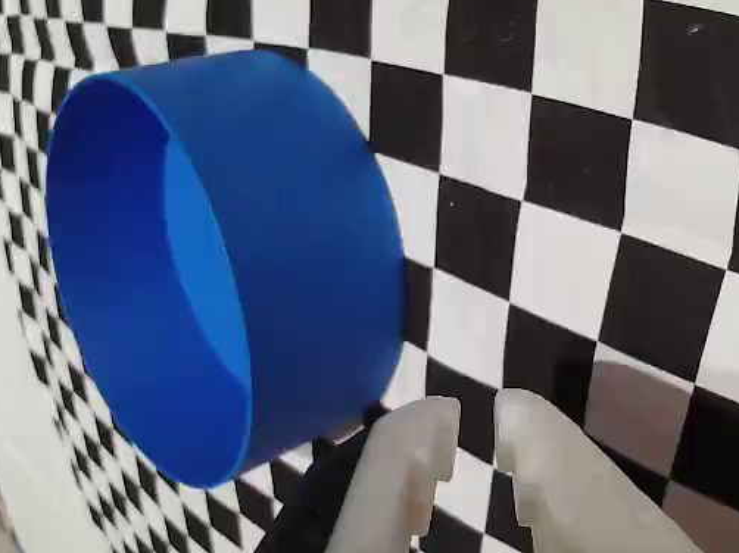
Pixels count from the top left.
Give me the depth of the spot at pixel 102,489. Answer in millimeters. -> Roughly 386 millimeters.
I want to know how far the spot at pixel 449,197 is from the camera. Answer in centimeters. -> 15.5 centimeters or so.
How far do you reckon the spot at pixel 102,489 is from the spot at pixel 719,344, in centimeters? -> Approximately 34.6 centimeters.
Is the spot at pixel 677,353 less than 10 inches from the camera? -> yes
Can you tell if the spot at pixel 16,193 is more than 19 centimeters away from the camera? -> yes
